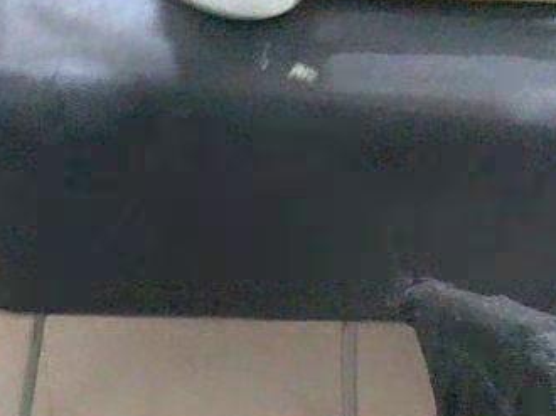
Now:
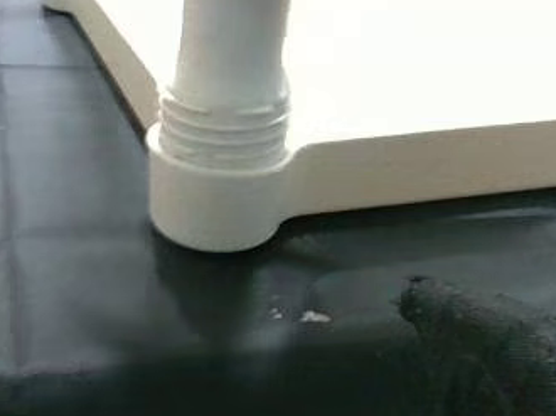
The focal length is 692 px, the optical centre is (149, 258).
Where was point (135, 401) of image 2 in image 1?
[106, 123]
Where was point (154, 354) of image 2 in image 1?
[133, 79]
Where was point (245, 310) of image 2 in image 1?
[235, 56]
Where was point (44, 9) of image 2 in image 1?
out of view
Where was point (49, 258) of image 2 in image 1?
out of view
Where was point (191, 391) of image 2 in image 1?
[165, 123]
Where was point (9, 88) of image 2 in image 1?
out of view
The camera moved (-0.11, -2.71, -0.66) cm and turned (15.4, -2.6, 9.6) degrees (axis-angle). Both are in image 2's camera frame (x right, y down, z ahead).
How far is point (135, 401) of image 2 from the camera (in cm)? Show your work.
Same point in image 1: (106, 123)
Lens distortion: small
Corrected for the turn = (106, 123) rotated by (-15.4, 2.6, -9.6) degrees = (132, 316)
Shift in y = 316 - 401 = -85 px
Pixels from centre = 316 - 258 = 58 px
Depth = (focal length * move down - pixels from centre * move ahead) / shift = (692 * (-2.71) - 58 * (-0.66)) / (-85) = (-1875.32 - (-38.28)) / (-85) = -1837.04 / (-85) = 21.6 cm
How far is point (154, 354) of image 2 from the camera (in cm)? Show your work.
Same point in image 1: (133, 79)
Lens distortion: small
Corrected for the turn = (133, 79) rotated by (-15.4, 2.6, -9.6) degrees = (151, 270)
Shift in y = 270 - 354 = -84 px
Pixels from centre = 270 - 258 = 12 px
Depth = (focal length * move down - pixels from centre * move ahead) / shift = (692 * (-2.71) - 12 * (-0.66)) / (-84) = (-1875.32 - (-7.92)) / (-84) = -1867.4 / (-84) = 22.2 cm
